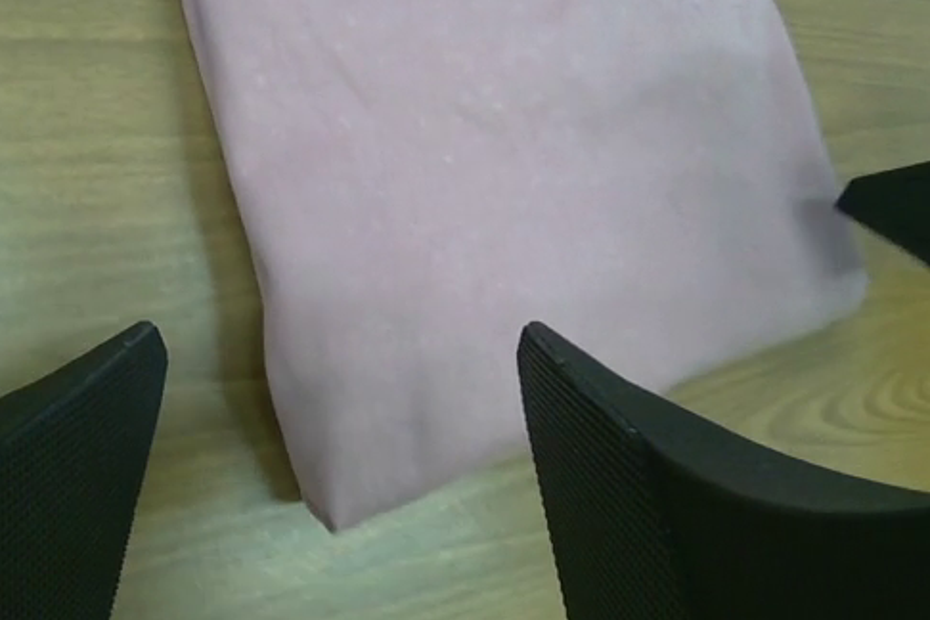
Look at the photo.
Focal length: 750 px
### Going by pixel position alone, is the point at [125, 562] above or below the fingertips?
below

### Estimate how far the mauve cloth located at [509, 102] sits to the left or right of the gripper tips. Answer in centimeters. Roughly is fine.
5 cm right

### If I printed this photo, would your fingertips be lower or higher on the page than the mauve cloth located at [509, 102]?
lower

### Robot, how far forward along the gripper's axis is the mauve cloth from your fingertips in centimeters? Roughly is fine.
10 cm

